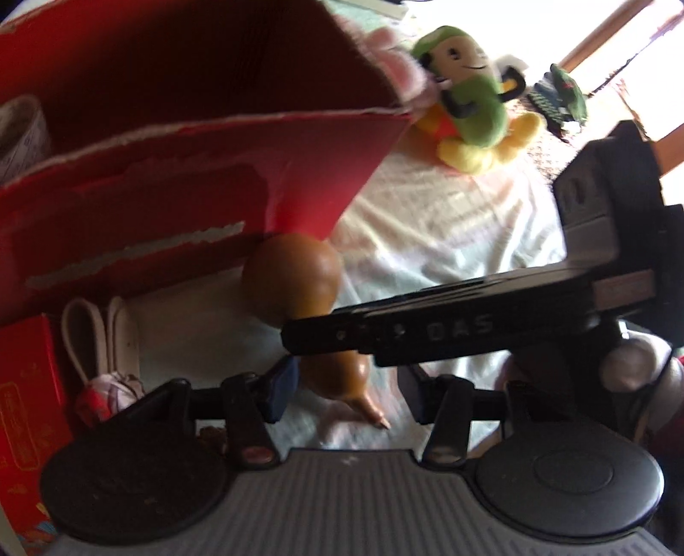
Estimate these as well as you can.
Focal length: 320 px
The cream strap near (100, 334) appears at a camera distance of 116 millimeters.
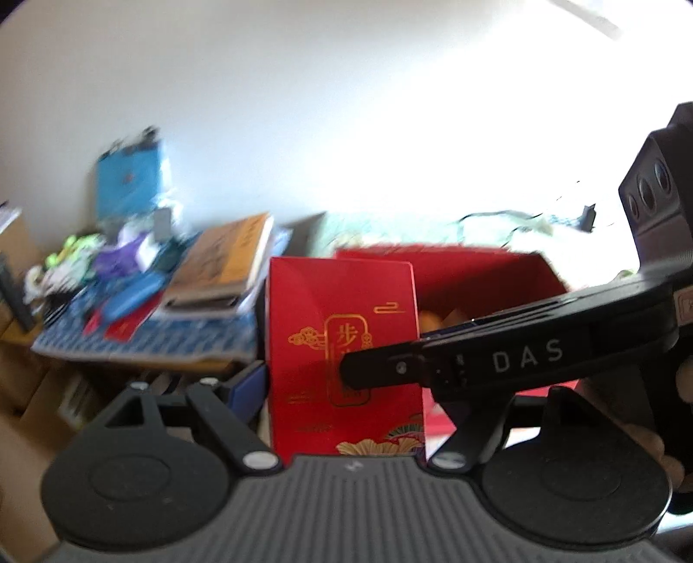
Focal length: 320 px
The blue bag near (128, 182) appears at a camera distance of 644 millimeters.
